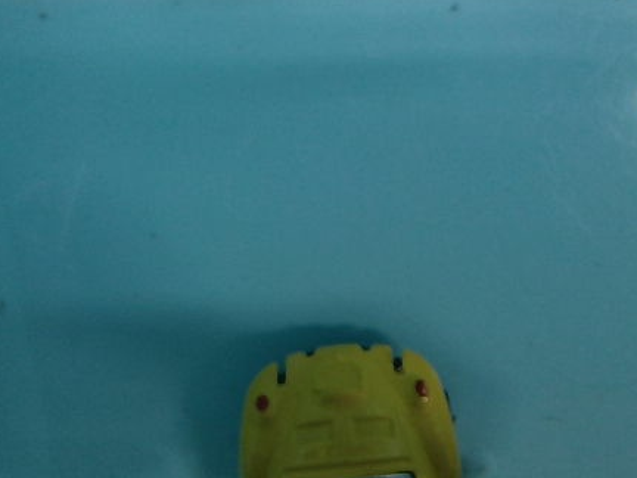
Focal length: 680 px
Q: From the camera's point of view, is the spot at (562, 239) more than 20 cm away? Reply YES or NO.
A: NO
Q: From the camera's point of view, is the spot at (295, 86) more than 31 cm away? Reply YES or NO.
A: NO
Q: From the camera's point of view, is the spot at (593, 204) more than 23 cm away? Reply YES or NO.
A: NO
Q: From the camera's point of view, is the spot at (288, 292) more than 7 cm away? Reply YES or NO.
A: YES
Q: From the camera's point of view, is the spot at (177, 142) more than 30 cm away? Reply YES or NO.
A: NO
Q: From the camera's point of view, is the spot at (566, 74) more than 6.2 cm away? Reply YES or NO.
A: YES
